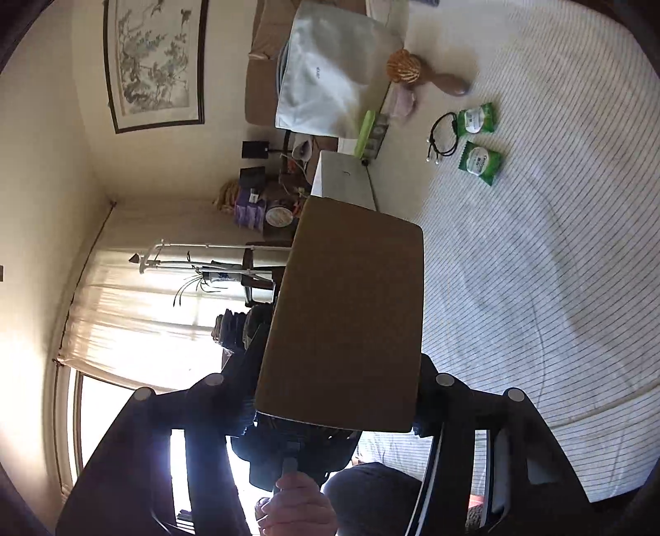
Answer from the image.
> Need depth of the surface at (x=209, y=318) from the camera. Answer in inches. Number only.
73.4
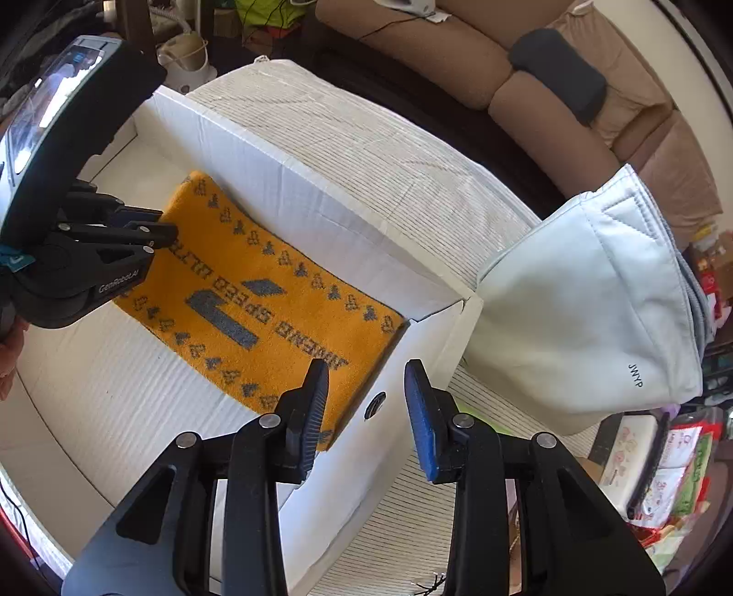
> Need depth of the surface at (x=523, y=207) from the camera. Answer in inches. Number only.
13.5
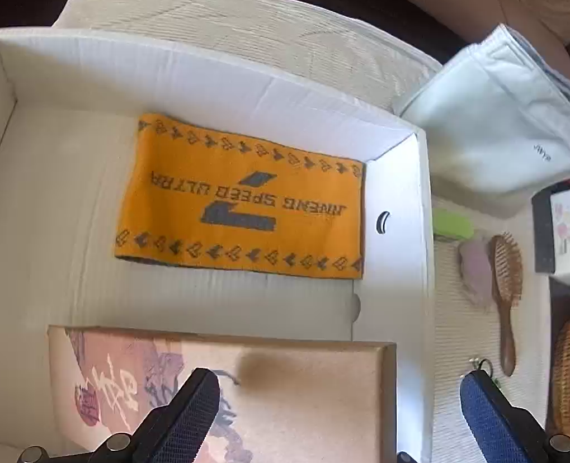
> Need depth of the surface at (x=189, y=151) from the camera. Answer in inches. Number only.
11.6
